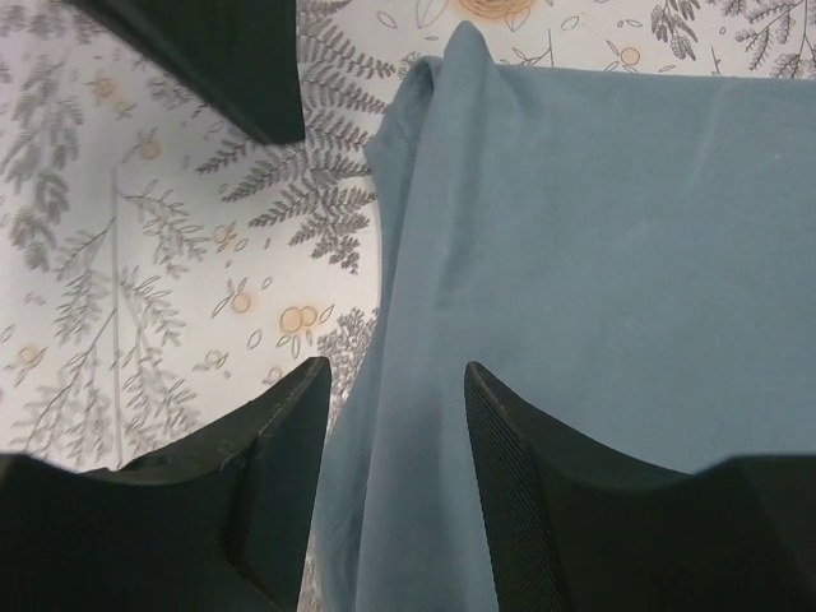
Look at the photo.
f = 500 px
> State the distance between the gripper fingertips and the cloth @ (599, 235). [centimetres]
11.3 centimeters.
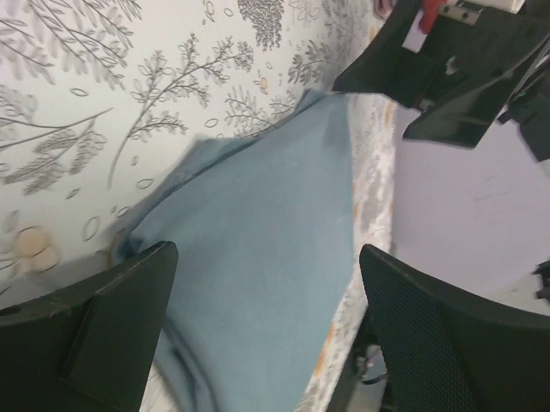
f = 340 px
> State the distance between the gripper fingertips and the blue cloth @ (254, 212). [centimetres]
6.0 centimeters.
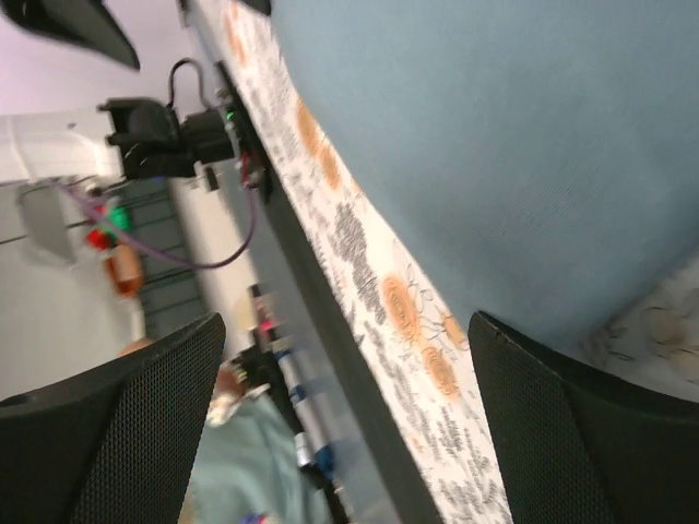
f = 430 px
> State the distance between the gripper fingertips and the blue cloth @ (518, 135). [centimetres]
8.0 centimeters.
